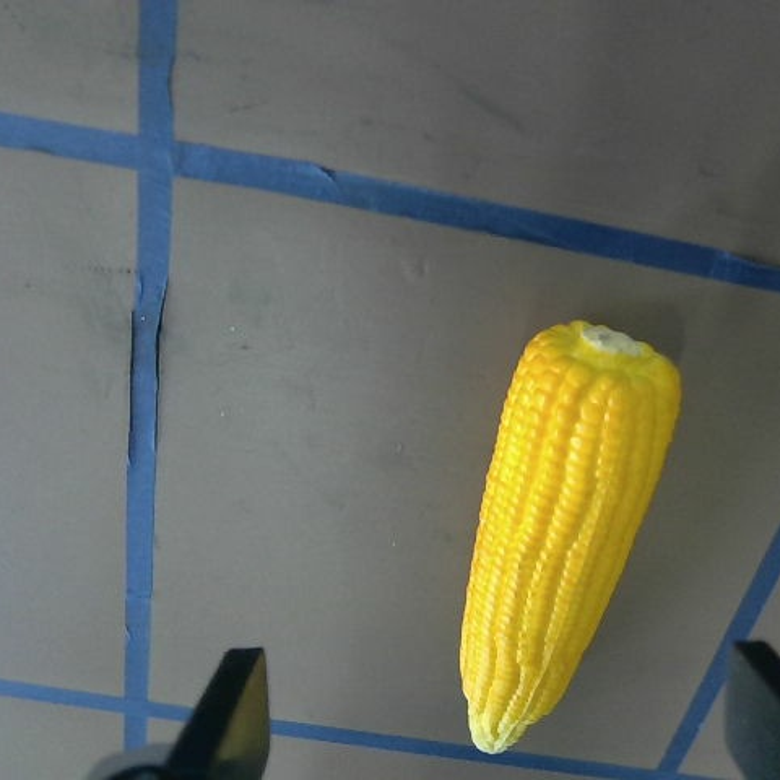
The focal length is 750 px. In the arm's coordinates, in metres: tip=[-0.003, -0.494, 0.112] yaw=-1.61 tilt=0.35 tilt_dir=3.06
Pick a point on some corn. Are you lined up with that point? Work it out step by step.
Corn: pixel (592, 407)
Going straight down, the gripper lands at: (470, 414)
Gap right in the picture ≈ 0.032 m
Gap up in the picture ≈ 0.025 m
Picture right, in the arm's axes = (cos(yaw), sin(yaw)) = (cos(-1.61), sin(-1.61)) = (-0.039, -0.999)
Picture up, in the arm's axes = (-sin(yaw), cos(yaw)) = (0.999, -0.039)
Move = gap right * picture right + gap up * picture up = 0.032 * (-0.039, -0.999) + 0.025 * (0.999, -0.039) = (0.024, -0.033) m
Target = tip + move = (-0.003, -0.494) + (0.024, -0.033) = (0.021, -0.527) m
Length of the move = sqrt(0.024^2 + (-0.033)^2) = 0.041 m
Lined up (within 0.02 m)? 0.041 >= 0.02, so no
